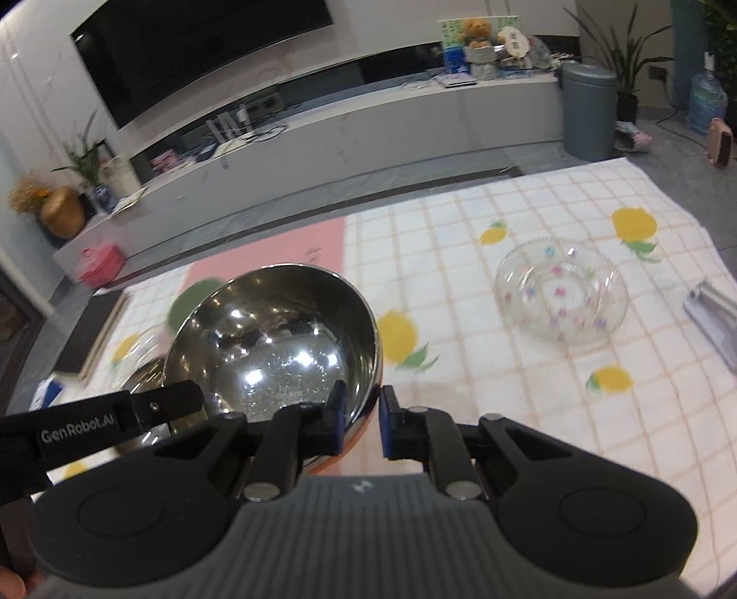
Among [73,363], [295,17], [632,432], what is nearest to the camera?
[632,432]

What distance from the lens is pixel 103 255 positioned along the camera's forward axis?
158.5 cm

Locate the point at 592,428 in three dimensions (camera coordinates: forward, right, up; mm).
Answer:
(230, 191, -98)

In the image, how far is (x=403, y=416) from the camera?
3.93 inches

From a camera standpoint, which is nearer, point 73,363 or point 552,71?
point 73,363

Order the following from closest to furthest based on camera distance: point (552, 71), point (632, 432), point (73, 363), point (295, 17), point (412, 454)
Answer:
point (412, 454) → point (632, 432) → point (73, 363) → point (295, 17) → point (552, 71)

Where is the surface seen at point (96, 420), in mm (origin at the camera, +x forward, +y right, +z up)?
(88, -92, -38)

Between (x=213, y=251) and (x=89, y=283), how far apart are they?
103.1 cm

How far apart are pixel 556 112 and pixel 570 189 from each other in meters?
1.16

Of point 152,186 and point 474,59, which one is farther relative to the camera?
point 152,186

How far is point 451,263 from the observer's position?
0.39 m

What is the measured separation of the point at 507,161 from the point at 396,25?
79.8 centimetres

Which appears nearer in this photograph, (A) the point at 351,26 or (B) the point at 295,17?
(B) the point at 295,17

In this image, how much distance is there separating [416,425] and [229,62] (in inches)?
65.17

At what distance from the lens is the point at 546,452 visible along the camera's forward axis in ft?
0.23

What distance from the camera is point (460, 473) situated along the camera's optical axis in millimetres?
62

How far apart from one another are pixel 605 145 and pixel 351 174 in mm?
1143

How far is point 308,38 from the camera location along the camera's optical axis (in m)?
1.18

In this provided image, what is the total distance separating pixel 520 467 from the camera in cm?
6.1

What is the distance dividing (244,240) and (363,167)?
609mm

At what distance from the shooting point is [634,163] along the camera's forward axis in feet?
3.43

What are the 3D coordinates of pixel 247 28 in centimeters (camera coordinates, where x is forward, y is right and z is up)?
(102.9, -48.9, 119.3)

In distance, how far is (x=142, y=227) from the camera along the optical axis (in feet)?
5.22
